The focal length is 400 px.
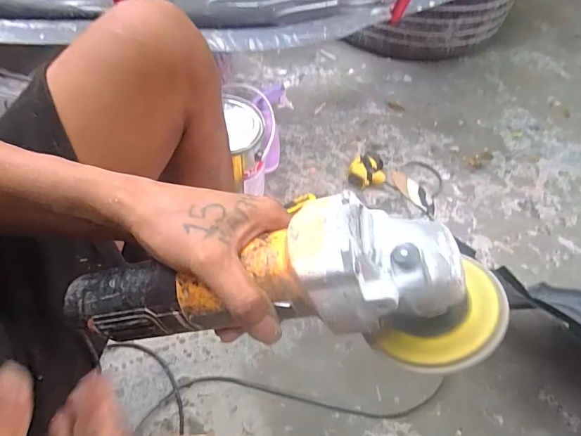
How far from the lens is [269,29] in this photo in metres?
0.76

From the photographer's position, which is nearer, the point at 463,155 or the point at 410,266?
the point at 410,266

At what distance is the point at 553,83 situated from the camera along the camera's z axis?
1.24 m

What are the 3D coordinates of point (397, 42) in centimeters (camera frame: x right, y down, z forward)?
(32.6, -53.3, 121.6)

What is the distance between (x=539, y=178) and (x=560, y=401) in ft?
1.75

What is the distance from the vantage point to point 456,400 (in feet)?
2.23

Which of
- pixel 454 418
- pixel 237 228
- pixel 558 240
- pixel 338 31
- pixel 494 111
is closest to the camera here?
pixel 237 228

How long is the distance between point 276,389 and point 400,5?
30.93 inches

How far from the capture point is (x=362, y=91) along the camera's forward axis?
45.90 inches

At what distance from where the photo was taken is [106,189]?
0.26 m

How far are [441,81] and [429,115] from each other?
16.2 cm

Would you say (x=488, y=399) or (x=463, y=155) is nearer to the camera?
(x=488, y=399)

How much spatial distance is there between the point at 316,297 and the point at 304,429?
51.3cm

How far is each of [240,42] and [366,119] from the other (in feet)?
1.55

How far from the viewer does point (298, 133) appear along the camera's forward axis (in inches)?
40.64

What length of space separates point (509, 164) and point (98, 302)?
1.04m

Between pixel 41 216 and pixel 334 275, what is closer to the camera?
pixel 334 275

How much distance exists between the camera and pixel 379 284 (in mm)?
220

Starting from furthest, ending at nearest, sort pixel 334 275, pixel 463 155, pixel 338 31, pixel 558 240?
pixel 463 155
pixel 558 240
pixel 338 31
pixel 334 275

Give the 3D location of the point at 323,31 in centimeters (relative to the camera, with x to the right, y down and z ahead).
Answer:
(6.4, -36.5, 78.4)

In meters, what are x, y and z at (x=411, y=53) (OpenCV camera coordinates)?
(0.378, -0.514, 1.249)

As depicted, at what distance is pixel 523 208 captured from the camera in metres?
0.94

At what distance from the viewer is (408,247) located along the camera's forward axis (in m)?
0.22
